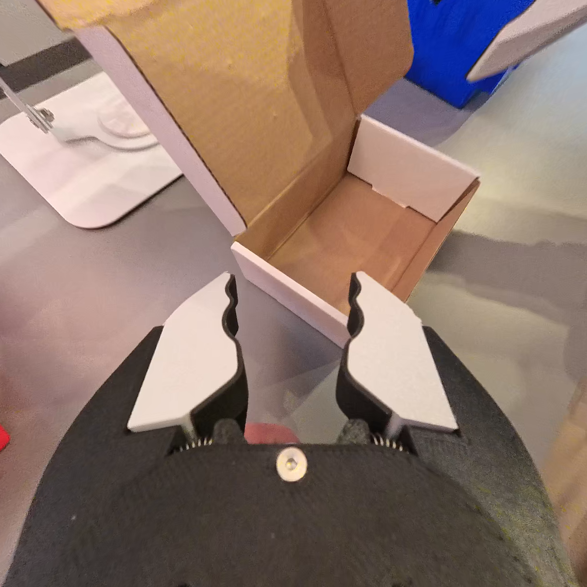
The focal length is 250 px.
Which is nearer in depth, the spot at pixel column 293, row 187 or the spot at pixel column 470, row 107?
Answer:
the spot at pixel column 293, row 187
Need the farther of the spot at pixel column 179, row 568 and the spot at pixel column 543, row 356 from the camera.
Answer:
the spot at pixel column 543, row 356
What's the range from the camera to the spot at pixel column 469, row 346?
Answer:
about 19.7cm
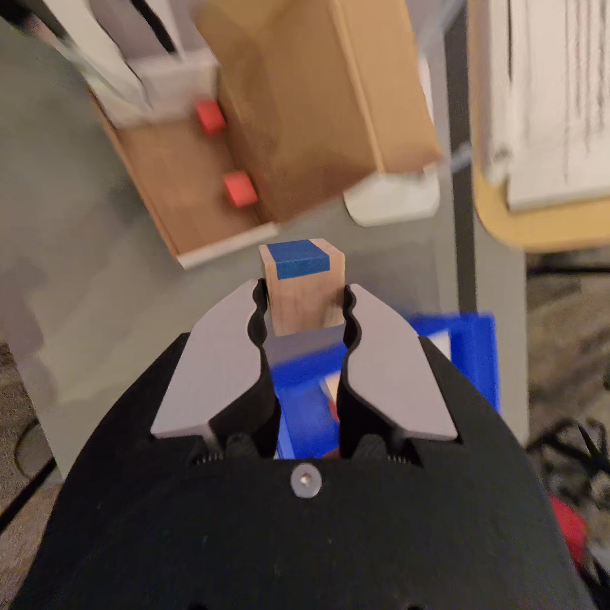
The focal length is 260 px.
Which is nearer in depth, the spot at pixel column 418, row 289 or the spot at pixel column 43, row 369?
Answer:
the spot at pixel column 43, row 369
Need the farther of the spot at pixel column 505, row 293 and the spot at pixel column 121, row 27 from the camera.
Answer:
the spot at pixel column 505, row 293
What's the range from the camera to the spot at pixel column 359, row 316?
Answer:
about 10.1cm
